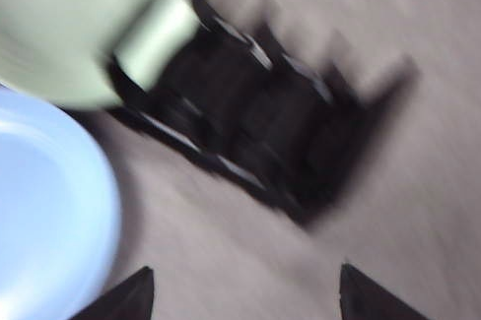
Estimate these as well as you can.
the blue plate at (x=3, y=224) forward distance from tips along the approach axis = 0.168 metres
the blue plate at (x=3, y=224) horizontal side vs hand = Left
